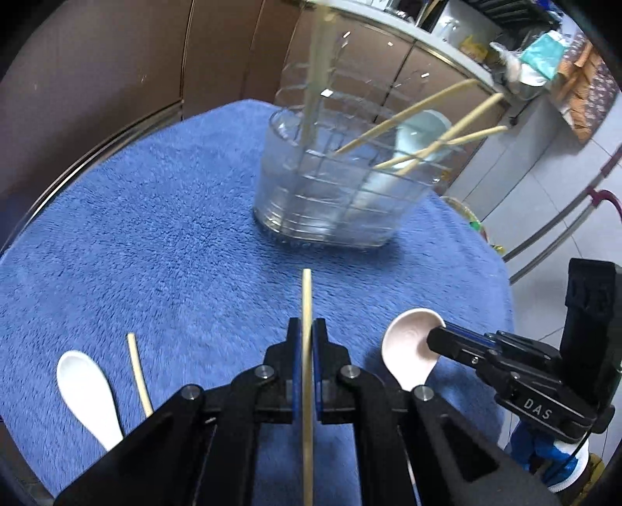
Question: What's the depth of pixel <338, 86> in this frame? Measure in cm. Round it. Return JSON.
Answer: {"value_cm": 77}

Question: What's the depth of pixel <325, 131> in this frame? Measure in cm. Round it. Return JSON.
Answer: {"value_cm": 13}

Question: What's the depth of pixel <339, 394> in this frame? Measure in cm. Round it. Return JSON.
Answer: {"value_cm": 7}

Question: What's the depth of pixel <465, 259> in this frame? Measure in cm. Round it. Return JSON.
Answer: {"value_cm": 28}

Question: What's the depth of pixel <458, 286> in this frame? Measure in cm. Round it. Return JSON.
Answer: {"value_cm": 24}

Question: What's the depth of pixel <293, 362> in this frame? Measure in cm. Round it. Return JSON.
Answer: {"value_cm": 9}

